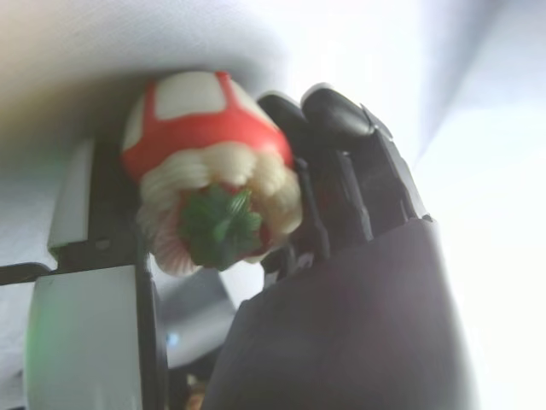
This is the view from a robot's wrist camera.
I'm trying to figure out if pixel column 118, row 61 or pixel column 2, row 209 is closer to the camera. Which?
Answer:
Pixel column 118, row 61 is closest.
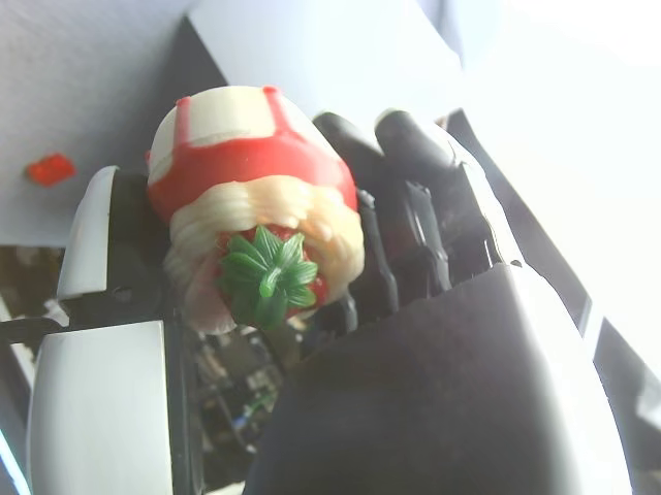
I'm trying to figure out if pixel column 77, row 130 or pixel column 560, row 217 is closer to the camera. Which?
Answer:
Pixel column 77, row 130 is closest.
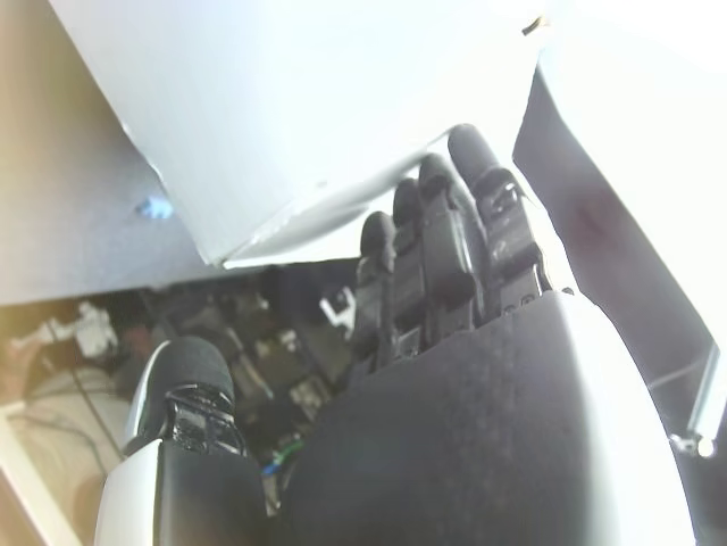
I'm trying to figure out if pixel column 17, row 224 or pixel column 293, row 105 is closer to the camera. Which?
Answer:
Pixel column 293, row 105 is closest.
